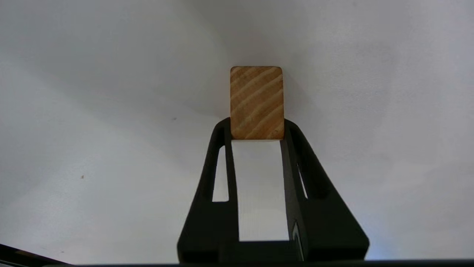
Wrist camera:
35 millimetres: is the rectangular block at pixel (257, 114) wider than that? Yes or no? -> no
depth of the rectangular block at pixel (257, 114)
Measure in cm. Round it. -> 11
